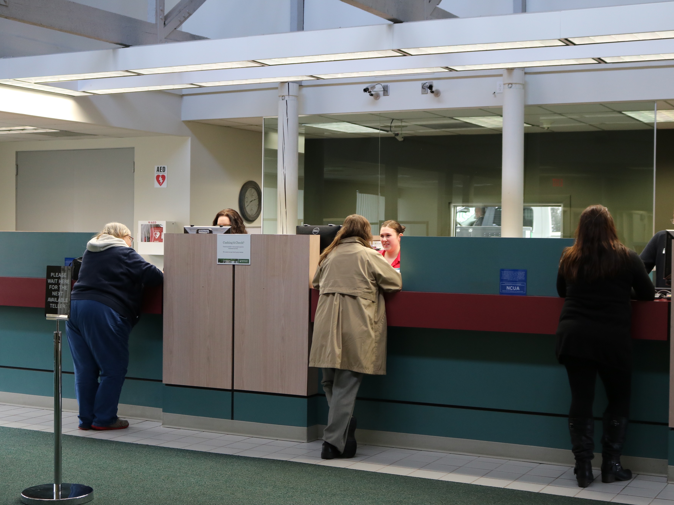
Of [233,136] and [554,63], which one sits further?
[233,136]

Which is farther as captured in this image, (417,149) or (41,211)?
(41,211)

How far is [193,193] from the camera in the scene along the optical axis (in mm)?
9769

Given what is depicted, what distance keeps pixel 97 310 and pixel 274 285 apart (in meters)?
1.23

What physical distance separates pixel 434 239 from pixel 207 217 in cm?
579

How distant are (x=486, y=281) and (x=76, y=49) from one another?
19.0ft

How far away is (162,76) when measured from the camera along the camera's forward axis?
289 inches

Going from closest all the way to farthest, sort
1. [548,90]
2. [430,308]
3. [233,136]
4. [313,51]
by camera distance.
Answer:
[430,308], [313,51], [548,90], [233,136]

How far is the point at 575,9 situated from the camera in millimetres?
5981

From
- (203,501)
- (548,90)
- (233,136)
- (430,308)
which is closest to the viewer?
(203,501)

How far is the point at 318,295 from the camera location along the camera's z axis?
192 inches

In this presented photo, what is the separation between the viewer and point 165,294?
17.4 feet

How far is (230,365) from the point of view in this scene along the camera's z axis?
16.7 ft

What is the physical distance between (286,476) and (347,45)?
3.20 metres

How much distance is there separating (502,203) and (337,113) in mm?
2256

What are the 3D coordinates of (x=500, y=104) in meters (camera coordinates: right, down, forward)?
(1.73, -1.56, 7.88)

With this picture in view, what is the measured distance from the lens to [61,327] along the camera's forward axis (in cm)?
593

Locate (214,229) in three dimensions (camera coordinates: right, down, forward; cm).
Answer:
(-94, -17, 573)

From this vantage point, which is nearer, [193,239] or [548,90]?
[193,239]

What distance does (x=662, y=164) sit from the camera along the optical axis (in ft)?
35.3

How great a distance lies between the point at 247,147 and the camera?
10.9 m

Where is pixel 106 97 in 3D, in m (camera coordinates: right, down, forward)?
(-2.69, -1.81, 8.71)

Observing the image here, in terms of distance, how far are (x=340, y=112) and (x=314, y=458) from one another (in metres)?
5.12
